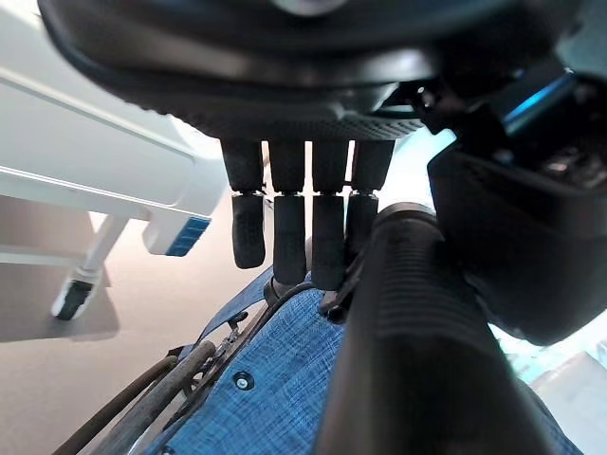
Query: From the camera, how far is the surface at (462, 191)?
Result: 2.5 in.
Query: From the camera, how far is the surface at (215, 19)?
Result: 1.8 in.
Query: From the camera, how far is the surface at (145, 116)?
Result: 13.9 in.
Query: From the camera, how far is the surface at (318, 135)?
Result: 3.2 in.
